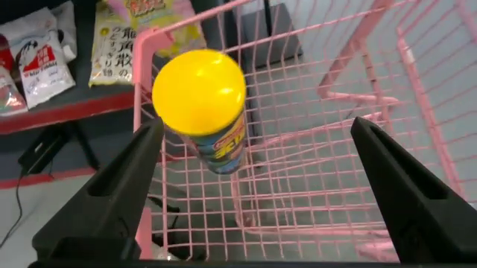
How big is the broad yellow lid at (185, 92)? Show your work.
Physical size ≈ 6.8 cm
Opposite edges: (152, 92), (245, 92)
Size in the image = 245 - 152 = 93 px
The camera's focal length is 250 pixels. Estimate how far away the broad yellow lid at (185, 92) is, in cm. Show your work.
Depth = focal length * physical size / size in the image = 250 * 6.8 / 93 = 18.3 cm
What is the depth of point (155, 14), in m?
0.47
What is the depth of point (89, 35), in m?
0.64
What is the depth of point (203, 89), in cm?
17.4
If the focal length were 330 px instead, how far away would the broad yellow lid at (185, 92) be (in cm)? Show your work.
Depth = focal length * physical size / size in the image = 330 * 6.8 / 93 = 24.1 cm
